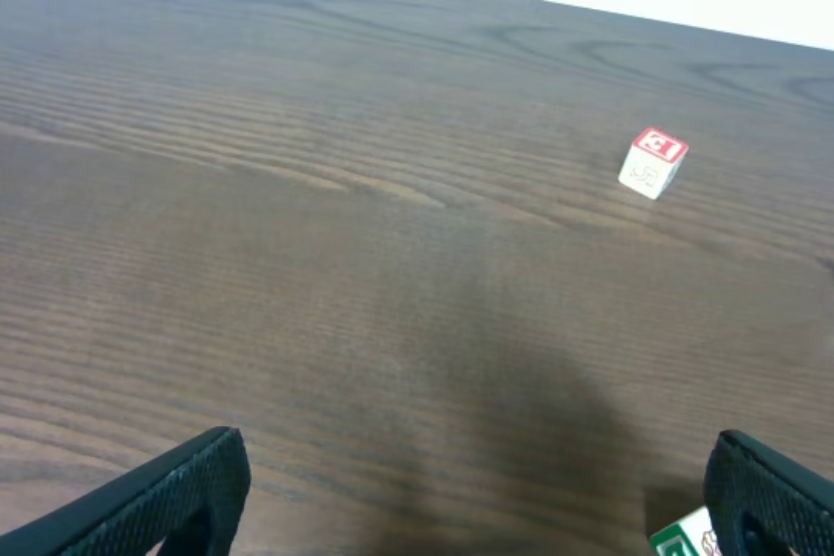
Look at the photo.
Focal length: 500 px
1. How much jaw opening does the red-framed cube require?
31 millimetres
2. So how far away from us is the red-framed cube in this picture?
323 millimetres
